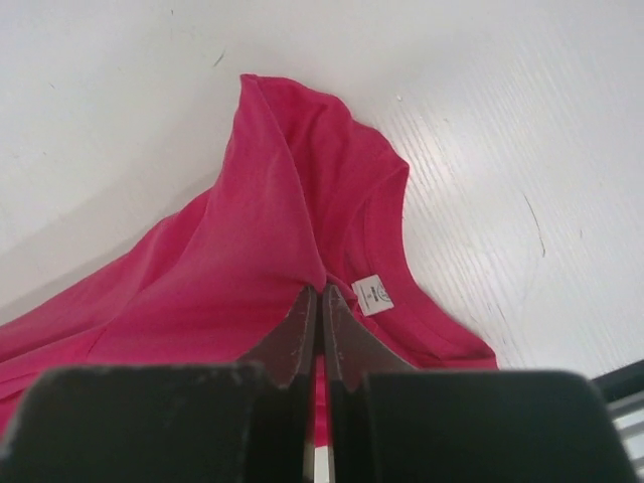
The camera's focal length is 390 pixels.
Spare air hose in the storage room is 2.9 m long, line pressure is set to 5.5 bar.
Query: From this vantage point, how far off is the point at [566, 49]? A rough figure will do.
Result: Approx. 259 mm.
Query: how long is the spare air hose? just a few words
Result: 2.9 m long
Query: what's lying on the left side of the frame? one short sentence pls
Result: It's a crumpled piece of pinkish-red fabric, maybe a garment.
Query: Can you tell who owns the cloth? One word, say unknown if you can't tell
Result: Unknown
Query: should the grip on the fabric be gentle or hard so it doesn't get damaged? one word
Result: Gentle
